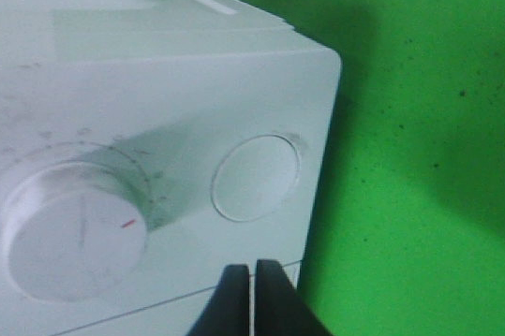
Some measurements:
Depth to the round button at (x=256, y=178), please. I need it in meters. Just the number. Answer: 0.163
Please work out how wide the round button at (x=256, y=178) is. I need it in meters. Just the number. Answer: 0.036
